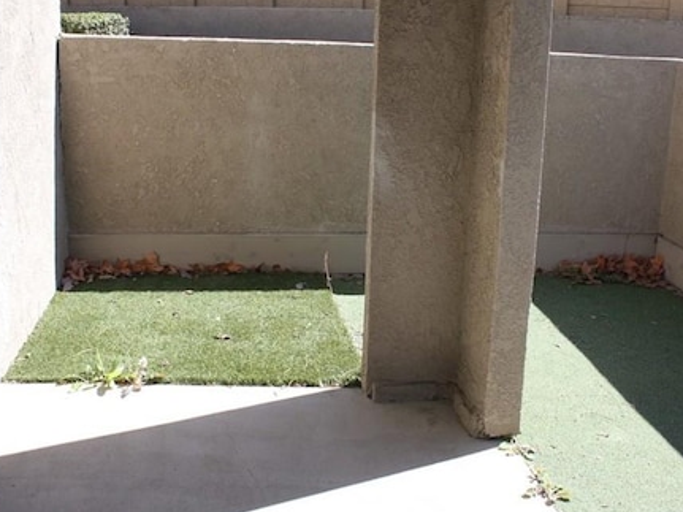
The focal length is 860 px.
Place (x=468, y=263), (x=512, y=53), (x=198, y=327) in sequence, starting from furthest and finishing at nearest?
(x=198, y=327), (x=468, y=263), (x=512, y=53)

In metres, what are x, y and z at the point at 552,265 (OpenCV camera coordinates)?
(1.78, 0.08, 7.22)

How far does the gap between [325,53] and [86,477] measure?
401cm

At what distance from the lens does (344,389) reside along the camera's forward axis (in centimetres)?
472

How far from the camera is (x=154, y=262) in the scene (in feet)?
22.3

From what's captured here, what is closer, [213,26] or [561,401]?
[561,401]

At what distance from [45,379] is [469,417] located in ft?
7.41

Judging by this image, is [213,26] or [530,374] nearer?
[530,374]

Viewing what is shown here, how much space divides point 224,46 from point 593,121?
3.05 m

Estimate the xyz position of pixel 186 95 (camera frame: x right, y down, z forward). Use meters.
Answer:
(-1.18, -1.22, 6.61)

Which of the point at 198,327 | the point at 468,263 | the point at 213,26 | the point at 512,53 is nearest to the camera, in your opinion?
the point at 512,53

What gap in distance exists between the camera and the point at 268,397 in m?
4.56

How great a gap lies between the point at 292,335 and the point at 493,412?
1708 millimetres

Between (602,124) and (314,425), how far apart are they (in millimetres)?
4115

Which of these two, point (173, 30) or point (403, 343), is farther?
point (173, 30)

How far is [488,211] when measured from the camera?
405 centimetres

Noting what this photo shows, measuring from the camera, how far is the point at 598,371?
5.07m

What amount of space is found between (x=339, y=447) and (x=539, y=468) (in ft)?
3.02

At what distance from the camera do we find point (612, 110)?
7.04 m

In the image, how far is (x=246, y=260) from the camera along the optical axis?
693cm

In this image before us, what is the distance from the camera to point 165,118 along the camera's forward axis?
21.7ft

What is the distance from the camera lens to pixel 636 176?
23.5ft

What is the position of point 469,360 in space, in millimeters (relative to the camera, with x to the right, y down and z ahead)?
(657, 535, 4380)
